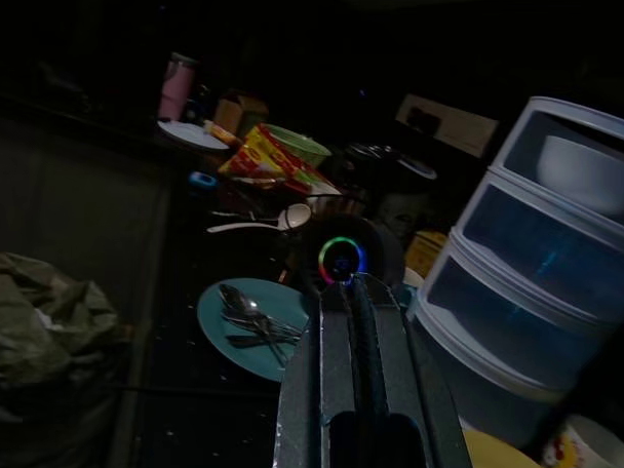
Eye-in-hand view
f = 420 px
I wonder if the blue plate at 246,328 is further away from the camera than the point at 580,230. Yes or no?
yes

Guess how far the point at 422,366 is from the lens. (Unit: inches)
3in

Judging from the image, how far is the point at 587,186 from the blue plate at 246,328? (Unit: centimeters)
43cm

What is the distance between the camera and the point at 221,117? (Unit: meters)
1.48m

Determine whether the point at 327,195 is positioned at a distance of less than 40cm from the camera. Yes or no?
no

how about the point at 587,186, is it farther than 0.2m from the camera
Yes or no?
yes

